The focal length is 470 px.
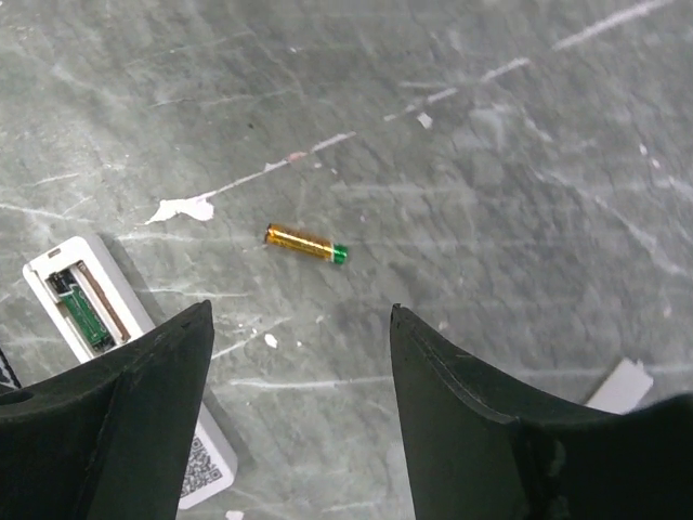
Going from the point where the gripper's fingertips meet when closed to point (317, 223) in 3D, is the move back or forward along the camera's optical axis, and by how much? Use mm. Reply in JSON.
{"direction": "forward", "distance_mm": 99}

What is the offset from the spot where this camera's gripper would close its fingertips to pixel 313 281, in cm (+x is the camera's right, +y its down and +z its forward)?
(-0.3, -0.7, 10.3)

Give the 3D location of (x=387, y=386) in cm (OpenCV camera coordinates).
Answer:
(2.2, 7.0, 26.5)

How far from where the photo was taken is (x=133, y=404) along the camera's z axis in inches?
3.34

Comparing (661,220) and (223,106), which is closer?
(223,106)

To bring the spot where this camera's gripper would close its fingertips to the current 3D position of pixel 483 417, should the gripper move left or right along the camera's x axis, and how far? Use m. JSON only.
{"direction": "right", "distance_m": 0.034}

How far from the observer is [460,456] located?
0.08 meters

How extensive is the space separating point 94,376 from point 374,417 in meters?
0.20

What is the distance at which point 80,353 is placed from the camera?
22.2 centimetres

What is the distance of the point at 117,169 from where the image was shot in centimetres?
23.2

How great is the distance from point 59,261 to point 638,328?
12.33 inches

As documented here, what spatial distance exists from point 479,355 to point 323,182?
130mm

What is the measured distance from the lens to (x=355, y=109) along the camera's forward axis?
243 mm

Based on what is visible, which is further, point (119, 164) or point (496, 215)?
point (496, 215)

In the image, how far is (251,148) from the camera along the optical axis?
0.784ft

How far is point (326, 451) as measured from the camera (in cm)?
26.6

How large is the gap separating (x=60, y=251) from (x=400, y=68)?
192 millimetres

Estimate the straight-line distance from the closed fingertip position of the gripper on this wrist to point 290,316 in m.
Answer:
0.11

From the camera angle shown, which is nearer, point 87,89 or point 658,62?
point 87,89

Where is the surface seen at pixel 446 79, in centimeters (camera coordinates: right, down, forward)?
(5.2, -9.3, 24.6)

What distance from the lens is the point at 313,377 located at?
0.26m

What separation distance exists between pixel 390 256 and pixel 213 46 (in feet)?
0.46

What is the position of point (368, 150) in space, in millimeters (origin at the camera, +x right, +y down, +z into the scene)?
(11, -57, 246)

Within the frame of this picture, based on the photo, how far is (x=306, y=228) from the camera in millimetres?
248

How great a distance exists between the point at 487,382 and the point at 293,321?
17.5cm
